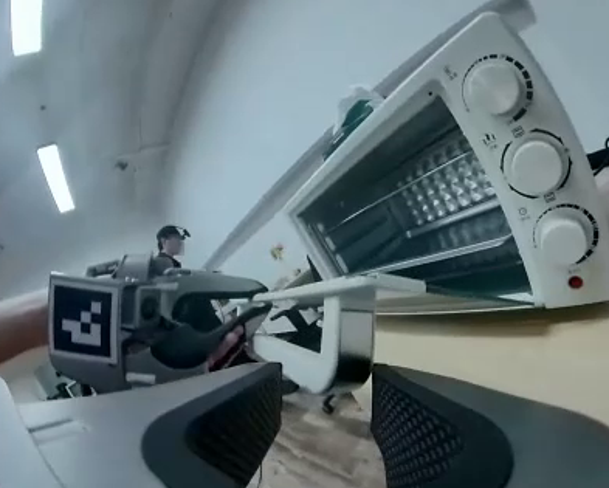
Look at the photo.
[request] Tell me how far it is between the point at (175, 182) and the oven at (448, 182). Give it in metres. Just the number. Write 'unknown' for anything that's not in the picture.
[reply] 3.435
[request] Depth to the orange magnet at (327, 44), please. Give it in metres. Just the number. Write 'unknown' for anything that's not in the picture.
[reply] unknown
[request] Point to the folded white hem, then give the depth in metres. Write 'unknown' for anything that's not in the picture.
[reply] unknown
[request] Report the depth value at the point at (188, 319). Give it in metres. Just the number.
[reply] 0.204
